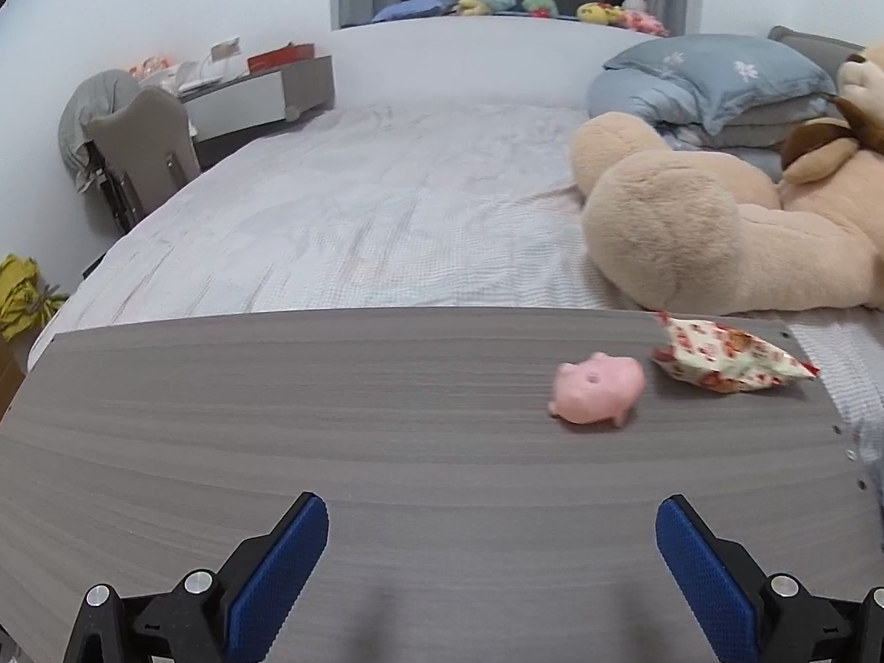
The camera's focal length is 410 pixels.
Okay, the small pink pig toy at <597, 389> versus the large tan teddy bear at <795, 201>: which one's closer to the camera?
small pink pig toy
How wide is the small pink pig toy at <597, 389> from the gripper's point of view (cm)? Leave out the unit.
4.6
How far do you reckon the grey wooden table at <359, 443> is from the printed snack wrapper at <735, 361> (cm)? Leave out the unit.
22.5
